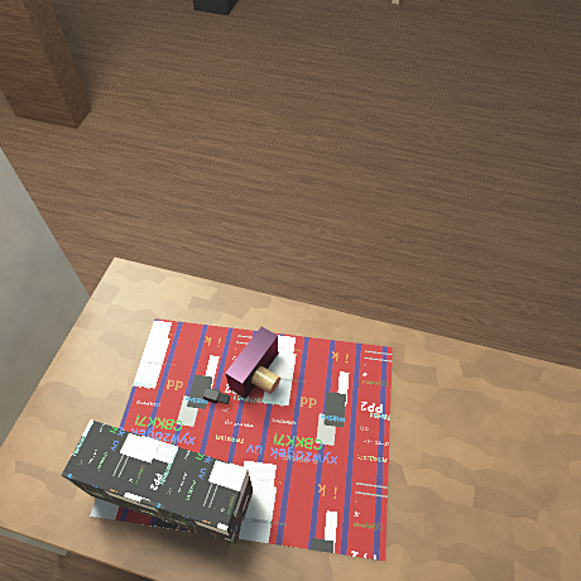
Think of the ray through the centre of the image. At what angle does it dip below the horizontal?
56 deg
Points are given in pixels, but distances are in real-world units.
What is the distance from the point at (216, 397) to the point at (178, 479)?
7.7 in
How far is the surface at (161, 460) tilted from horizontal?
0 deg
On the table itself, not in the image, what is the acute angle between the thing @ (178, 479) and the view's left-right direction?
17 deg
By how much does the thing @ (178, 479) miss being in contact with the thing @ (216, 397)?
4.5 in
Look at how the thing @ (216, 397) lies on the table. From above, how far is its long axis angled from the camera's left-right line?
17 deg
